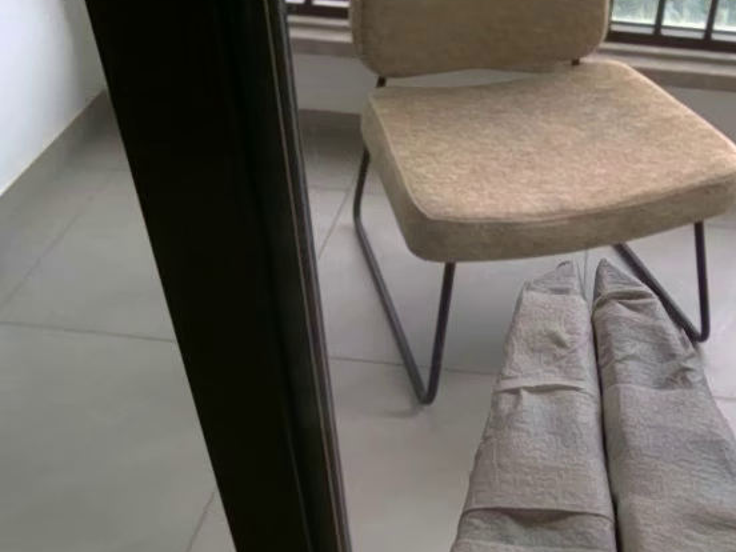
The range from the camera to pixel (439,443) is 1.563 meters.
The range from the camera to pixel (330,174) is 2.270 meters.
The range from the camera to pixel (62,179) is 2.291 meters.
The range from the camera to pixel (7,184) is 2.162 meters.
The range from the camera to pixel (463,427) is 1.578 meters.
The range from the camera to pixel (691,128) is 1.579 meters.
